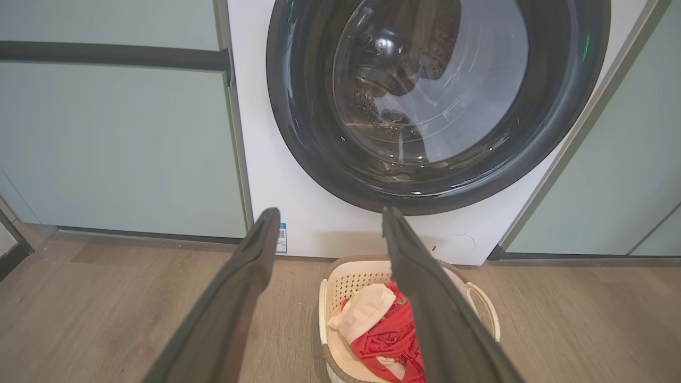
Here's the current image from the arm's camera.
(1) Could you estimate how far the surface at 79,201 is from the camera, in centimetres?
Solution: 57.6 centimetres
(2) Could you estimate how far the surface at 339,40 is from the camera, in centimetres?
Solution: 38.8 centimetres
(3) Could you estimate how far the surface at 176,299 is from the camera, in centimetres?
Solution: 61.0 centimetres
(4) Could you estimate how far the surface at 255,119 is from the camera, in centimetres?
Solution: 45.1 centimetres
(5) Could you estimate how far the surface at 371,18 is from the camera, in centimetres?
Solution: 37.5 centimetres
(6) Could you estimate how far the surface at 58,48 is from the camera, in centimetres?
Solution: 37.9 centimetres
